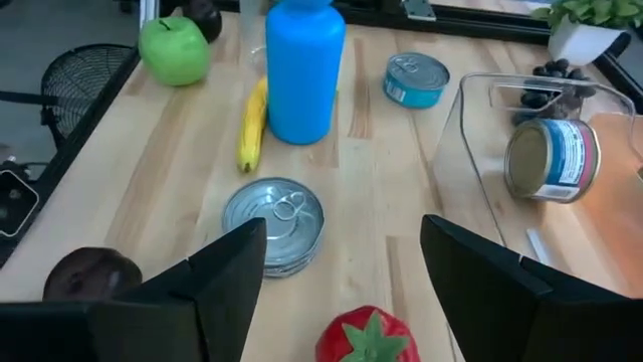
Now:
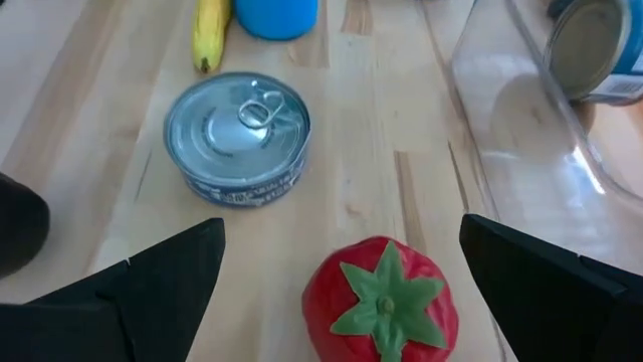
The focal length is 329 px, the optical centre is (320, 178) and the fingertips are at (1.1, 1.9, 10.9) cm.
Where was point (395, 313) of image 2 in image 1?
[377, 359]
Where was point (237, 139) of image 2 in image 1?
[272, 229]
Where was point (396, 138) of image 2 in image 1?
[388, 226]
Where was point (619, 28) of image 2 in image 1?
[546, 151]
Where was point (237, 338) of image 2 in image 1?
out of view
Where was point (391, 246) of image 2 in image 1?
[376, 313]
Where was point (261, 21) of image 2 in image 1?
[289, 131]
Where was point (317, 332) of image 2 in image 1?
out of view
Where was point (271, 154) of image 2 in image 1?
[296, 240]
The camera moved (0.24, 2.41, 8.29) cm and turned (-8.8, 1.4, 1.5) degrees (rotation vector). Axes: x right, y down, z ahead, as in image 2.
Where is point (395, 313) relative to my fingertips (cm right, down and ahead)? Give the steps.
Same point in image 1: (377, 359)
Lens distortion: small
Without the rotation = (377, 359) rotated by (8.8, -1.4, -1.5) degrees = (369, 296)
Shift in x = 369 - 395 = -26 px
Pixels from centre = 369 - 320 = 49 px
Depth = (focal length * move right - pixels from centre * move ahead) / shift = (329 * 0.24 - 49 * 8.29) / (-26) = (78.96 - 406.21) / (-26) = -327.25 / (-26) = 12.6 cm
Right of the camera = (x - centre x) * depth / focal length = (395 - 320) * 12.6 / 329 = 2.9 cm
Down from the camera = (y - centre y) * depth / focal length = (313 - 178) * 12.6 / 329 = 5.2 cm
From the fingertips = (right, down, depth) - fingertips = (2.9, 5.2, 12.6) - (1.1, 1.9, 10.9) = (1.8, 3.3, 1.7) cm
Between the fingers? no
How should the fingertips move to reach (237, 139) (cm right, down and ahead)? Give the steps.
Same point in image 1: (272, 229)
Lens distortion: small
Without the rotation = (272, 229) rotated by (8.8, -1.4, -1.5) degrees = (265, 179)
Shift in y = 179 - 139 = 40 px
Pixels from centre = 179 - 178 = 1 px
Depth = (focal length * move down - pixels from centre * move ahead) / shift = (329 * 2.41 - 1 * 8.29) / 40 = (792.89 - 8.29) / 40 = 784.6 / 40 = 19.6 cm
Right of the camera = (x - centre x) * depth / focal length = (237 - 320) * 19.6 / 329 = -4.9 cm
Down from the camera = (y - centre y) * depth / focal length = (139 - 178) * 19.6 / 329 = -2.3 cm
From the fingertips = (right, down, depth) - fingertips = (-4.9, -2.3, 19.6) - (1.1, 1.9, 10.9) = (-6.0, -4.2, 8.7) cm
Between the fingers? no
